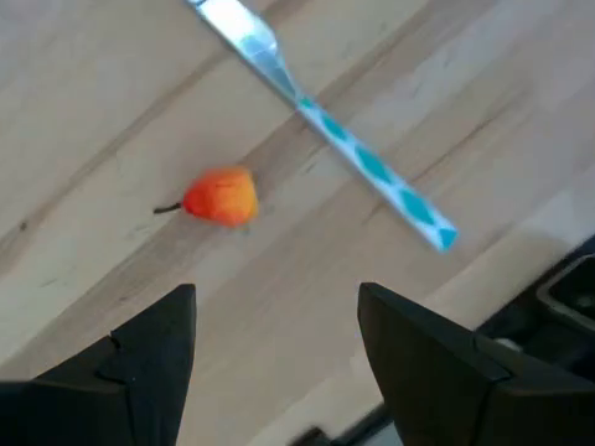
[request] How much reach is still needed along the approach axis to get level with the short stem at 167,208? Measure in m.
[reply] 0.101 m ahead.
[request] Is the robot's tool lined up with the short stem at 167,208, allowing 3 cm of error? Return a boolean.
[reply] False
